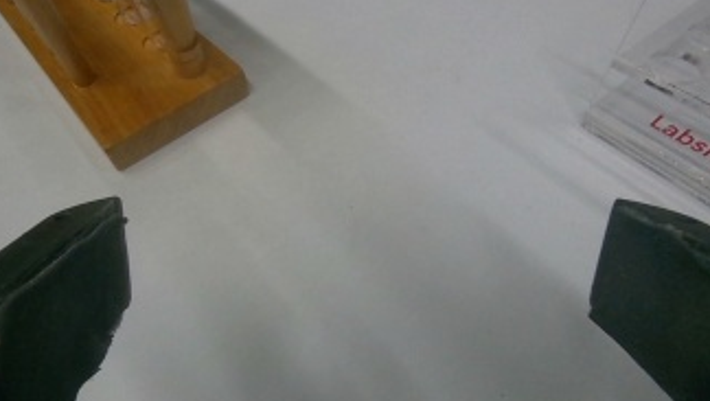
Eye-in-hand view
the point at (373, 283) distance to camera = 162 mm.
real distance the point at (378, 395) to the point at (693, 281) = 92 mm.
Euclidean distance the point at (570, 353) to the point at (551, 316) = 12 mm.
